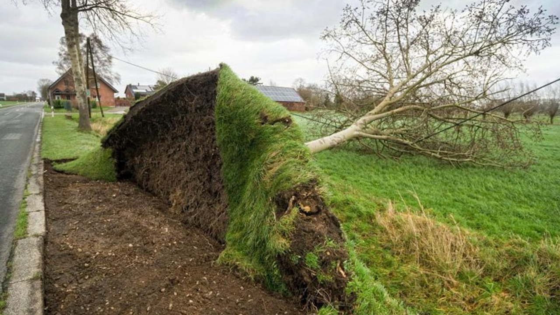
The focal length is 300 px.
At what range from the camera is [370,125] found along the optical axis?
8.69m

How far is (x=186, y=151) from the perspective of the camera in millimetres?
4117

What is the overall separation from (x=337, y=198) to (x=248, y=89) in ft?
9.92

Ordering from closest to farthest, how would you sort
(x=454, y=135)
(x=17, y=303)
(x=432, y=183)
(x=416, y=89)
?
(x=17, y=303), (x=432, y=183), (x=416, y=89), (x=454, y=135)

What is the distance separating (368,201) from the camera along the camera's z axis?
18.5 feet

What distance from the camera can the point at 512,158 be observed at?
361 inches

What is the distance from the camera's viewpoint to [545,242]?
12.2 feet

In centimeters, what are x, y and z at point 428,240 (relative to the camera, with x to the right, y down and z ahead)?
(193, 107, 384)

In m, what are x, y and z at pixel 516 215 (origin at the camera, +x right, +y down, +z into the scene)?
(4.15, 1.02, 5.19)

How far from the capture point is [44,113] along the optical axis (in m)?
28.0

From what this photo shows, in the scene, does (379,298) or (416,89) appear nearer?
(379,298)

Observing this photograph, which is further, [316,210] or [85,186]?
[85,186]

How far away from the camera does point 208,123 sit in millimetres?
3734

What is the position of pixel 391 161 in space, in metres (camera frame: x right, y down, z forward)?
(3.40, 0.11, 9.02)

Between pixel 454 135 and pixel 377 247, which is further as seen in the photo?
pixel 454 135

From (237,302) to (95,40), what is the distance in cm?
2473

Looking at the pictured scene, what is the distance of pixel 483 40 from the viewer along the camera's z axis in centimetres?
714

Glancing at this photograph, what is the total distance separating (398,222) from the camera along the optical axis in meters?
4.39

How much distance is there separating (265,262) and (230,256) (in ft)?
1.41

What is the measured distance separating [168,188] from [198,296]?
2.50 m

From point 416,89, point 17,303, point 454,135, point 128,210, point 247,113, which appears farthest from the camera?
point 454,135

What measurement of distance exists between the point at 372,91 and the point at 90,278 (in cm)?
884

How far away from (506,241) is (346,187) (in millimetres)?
3017
